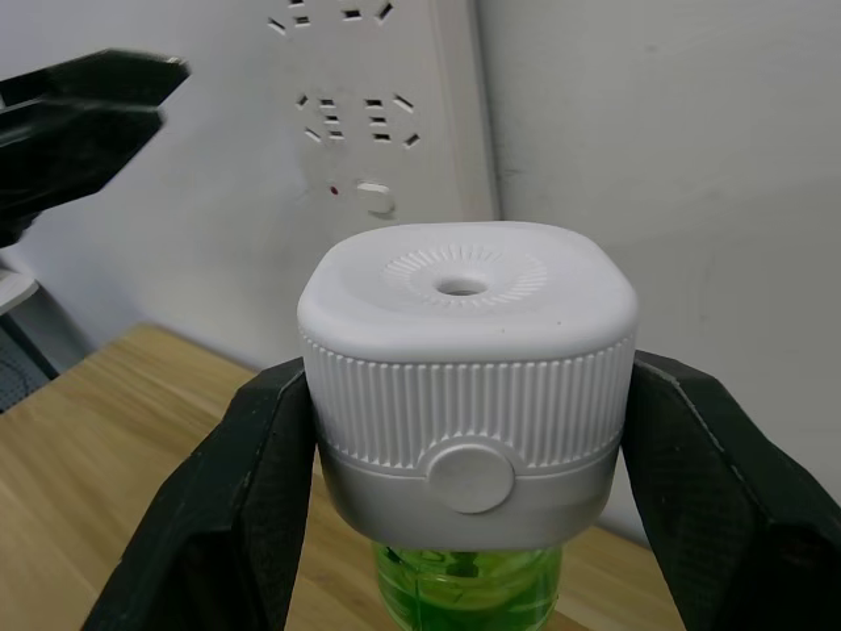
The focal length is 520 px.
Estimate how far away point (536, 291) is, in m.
0.083
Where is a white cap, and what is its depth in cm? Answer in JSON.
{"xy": [468, 347], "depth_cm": 7.0}
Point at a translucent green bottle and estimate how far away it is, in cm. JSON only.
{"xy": [434, 590], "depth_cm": 9.5}
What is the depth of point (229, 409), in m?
0.076
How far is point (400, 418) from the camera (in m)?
0.074
